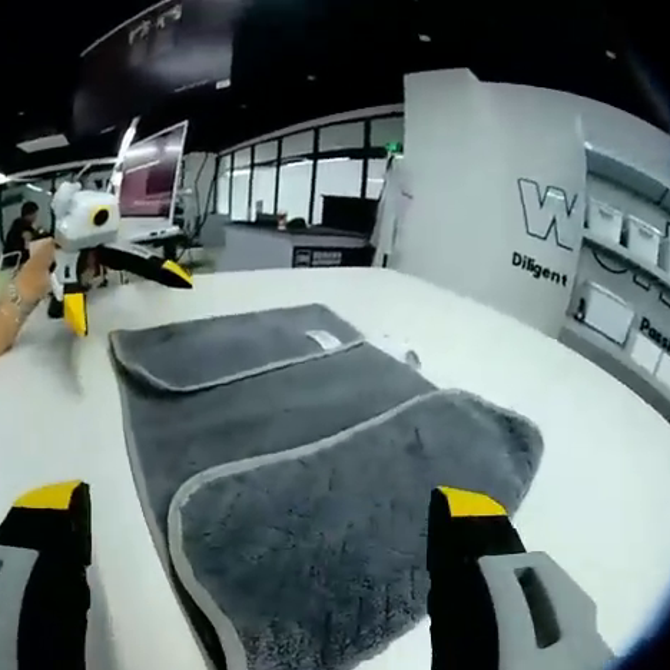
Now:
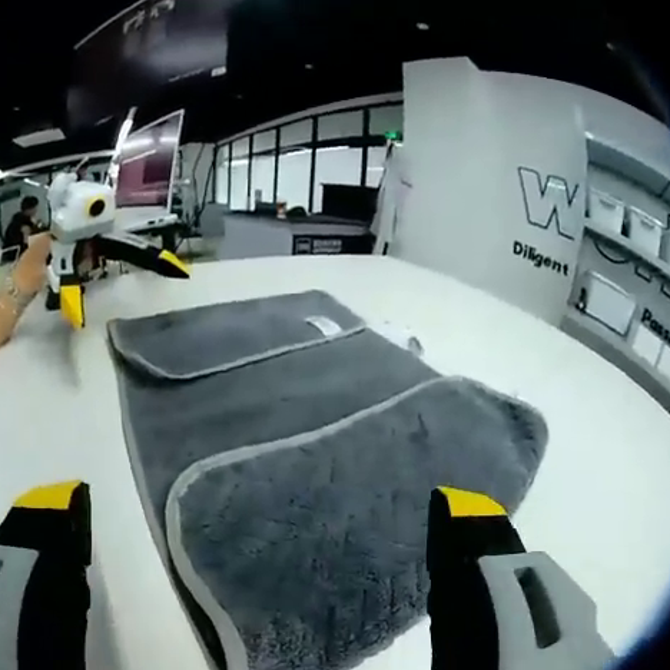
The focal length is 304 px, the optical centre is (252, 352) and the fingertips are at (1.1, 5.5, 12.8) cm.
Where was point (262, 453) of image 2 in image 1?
[263, 464]
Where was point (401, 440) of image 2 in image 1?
[399, 451]
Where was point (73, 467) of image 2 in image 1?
[75, 474]
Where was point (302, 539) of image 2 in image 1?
[300, 548]
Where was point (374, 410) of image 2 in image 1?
[373, 422]
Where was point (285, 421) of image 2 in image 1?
[285, 433]
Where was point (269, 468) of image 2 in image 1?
[270, 479]
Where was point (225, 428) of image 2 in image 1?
[227, 438]
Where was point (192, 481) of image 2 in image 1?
[193, 492]
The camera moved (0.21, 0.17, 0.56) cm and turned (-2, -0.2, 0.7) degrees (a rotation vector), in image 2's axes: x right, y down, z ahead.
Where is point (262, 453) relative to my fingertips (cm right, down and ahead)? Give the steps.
Same point in image 1: (263, 464)
Lens distortion: small
Corrected for the turn = (263, 464) rotated by (2, 0.2, -0.7) degrees = (265, 452)
Disparity in x = 265 - 262 = 3 px, too small to triangulate
Depth by eye ≈ 20.7 cm
Right of the camera ≈ 0.7 cm
Down from the camera ≈ 7.1 cm
From the fingertips = (right, down, depth) - fingertips = (0.7, 7.1, 20.7) - (1.1, 5.5, 12.8) = (-0.4, 1.6, 7.9) cm
Is that point where the fingertips would close? no
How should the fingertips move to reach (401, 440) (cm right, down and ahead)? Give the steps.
Same point in image 1: (399, 451)
Lens distortion: too large to triangulate
Depth by eye ≈ 22.0 cm
Right of the camera ≈ 12.2 cm
Down from the camera ≈ 7.2 cm
From the fingertips = (right, down, depth) - fingertips = (12.2, 7.2, 22.0) - (1.1, 5.5, 12.8) = (11.1, 1.7, 9.2) cm
Is that point where the fingertips would close? no
